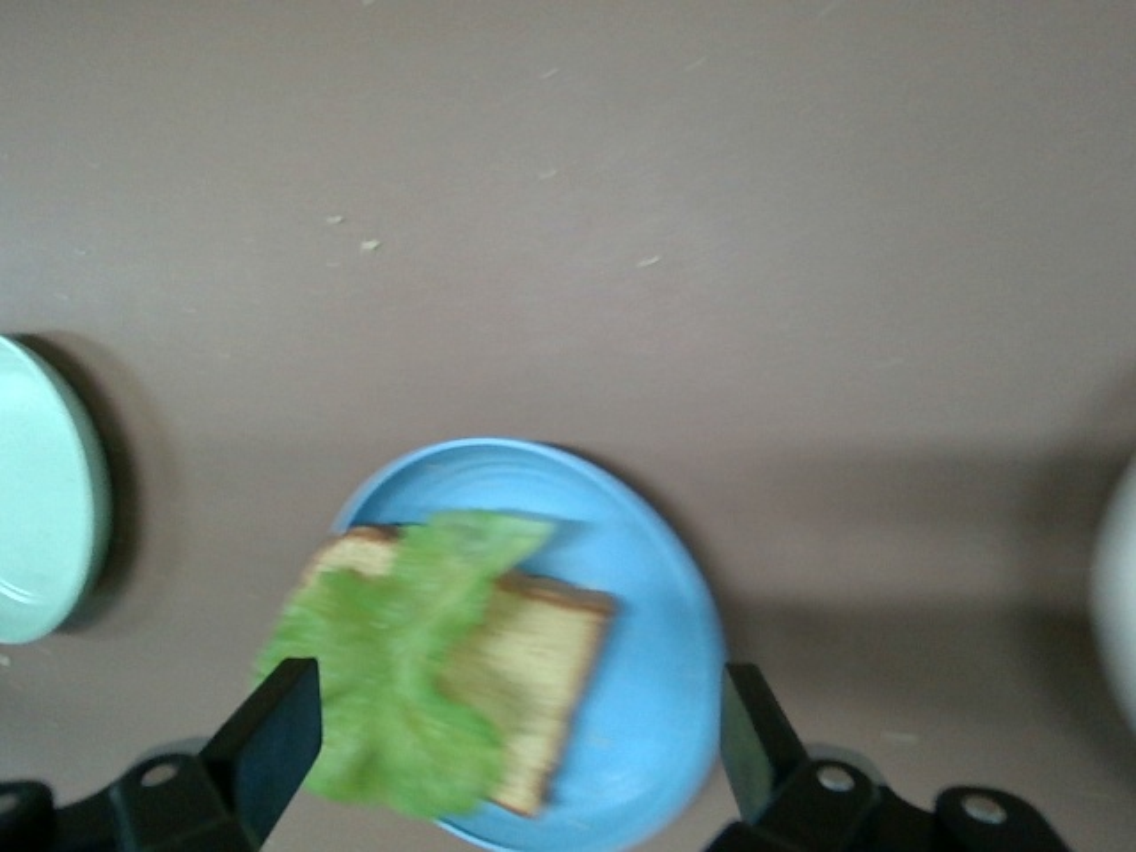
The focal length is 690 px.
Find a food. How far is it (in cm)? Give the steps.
Position in the image: (515, 744)
Endpoints: (376, 801), (479, 514)
Size in pixels = sqrt((479 - 376)^2 + (801 - 514)^2) = 305 px
Real size: about 13.9 cm
Distance from the camera = focal length * real size / size in pixels = 690 * 13.9 / 305 = 31.4 cm
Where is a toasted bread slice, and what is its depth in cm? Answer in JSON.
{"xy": [542, 684], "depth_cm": 29.0}
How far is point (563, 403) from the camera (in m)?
0.307
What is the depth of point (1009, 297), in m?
0.242
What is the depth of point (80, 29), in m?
0.393
